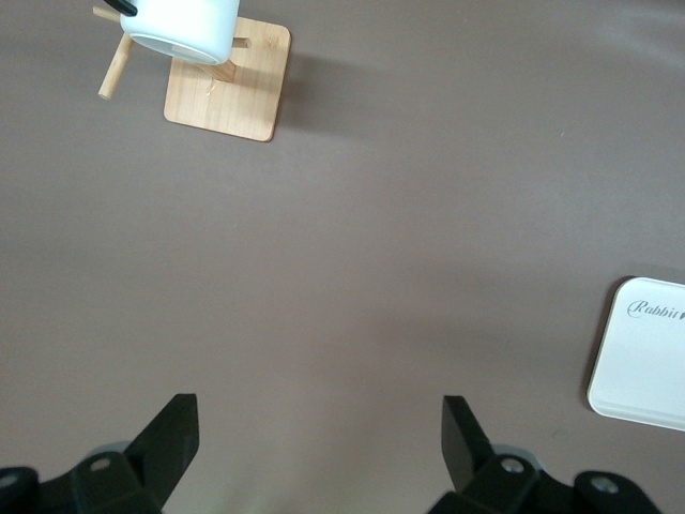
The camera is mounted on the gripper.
Of the cup at <182, 25> and pixel <665, 431>, nearest the camera position is the cup at <182, 25>.
Of the rack at <229, 80> and pixel <104, 87>, nearest the camera position is pixel <104, 87>.
Looking through the camera, pixel <106, 259> is about sixty-four centimetres away.
In camera coordinates, pixel <346, 64> has a depth of fifty-nine centimetres.
Judging by eye, pixel <322, 364> is sixty-five centimetres from the camera.
